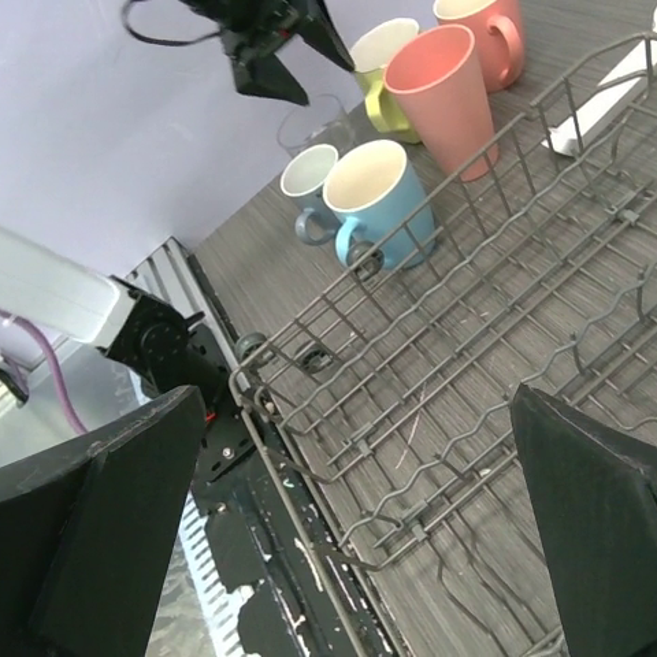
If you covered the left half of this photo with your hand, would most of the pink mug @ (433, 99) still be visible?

Yes

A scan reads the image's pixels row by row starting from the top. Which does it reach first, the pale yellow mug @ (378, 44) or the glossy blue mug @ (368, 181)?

The pale yellow mug

